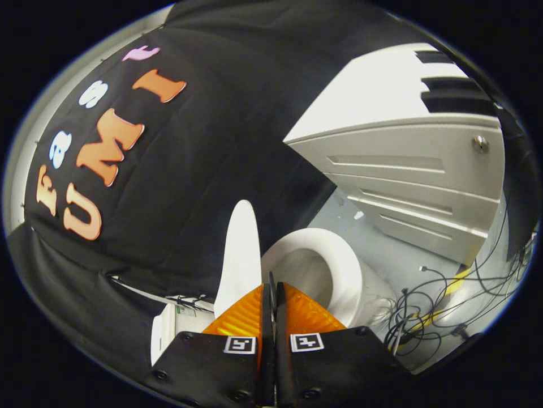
Q1. Find the toilet bowl. Give the pixel, then the depth in millimetres.
A1. (x=340, y=266), 332 millimetres

Q2. what is distance between the point at (x=250, y=174) and the point at (x=151, y=230)
A2. 726 millimetres

